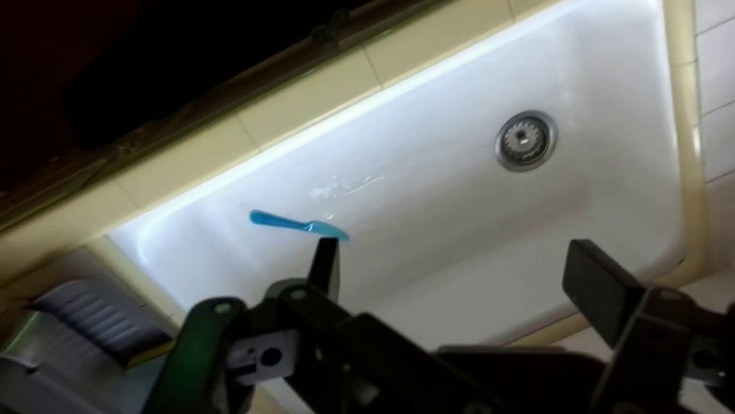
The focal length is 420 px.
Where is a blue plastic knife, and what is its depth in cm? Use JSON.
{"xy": [298, 225], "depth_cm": 72.4}
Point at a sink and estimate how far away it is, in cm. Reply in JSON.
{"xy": [437, 150], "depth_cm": 69.7}
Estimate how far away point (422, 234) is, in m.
0.77
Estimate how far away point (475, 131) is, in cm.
69.1
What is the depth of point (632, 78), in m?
0.61
